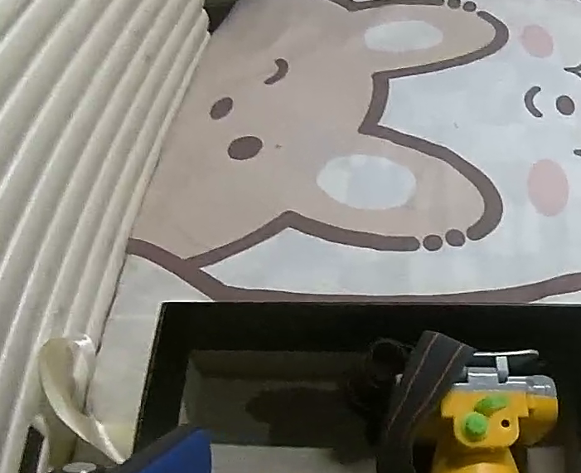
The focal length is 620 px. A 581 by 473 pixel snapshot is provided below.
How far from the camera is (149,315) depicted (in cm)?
36.4

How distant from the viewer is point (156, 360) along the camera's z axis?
0.859ft

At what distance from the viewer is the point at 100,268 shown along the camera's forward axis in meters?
0.379

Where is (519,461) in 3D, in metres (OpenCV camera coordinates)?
(0.109, 0.109, 0.271)

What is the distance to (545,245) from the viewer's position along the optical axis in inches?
13.75

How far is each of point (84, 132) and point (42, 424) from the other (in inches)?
6.44

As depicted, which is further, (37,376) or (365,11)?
(365,11)

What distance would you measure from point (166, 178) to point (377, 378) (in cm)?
23.5

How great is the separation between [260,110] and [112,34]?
0.440 feet

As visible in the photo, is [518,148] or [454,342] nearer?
[454,342]

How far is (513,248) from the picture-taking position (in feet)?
1.149

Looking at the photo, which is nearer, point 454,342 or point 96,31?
point 454,342

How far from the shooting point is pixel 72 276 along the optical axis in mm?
341

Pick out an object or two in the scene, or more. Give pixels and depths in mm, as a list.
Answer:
- yellow headlamp [481,455]: 235 mm

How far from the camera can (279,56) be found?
0.497 meters

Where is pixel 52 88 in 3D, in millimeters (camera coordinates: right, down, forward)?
(-129, -79, 307)

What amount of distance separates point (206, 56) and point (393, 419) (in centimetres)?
37.5

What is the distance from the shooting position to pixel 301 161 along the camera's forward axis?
0.418m
